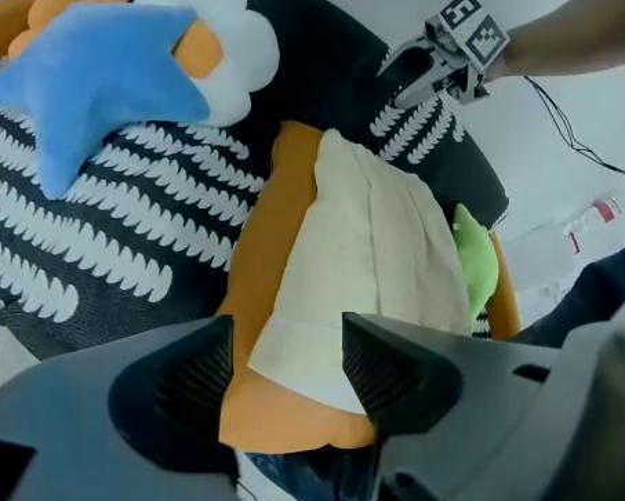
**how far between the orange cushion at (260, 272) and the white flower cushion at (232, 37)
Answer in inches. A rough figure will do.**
16 inches

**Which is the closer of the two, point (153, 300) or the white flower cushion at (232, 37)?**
point (153, 300)

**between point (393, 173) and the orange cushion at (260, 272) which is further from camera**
point (393, 173)

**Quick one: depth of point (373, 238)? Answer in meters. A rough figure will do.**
0.24 meters

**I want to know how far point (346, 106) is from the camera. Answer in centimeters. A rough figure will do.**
40 centimeters

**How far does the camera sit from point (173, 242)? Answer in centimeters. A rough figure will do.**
22 centimeters

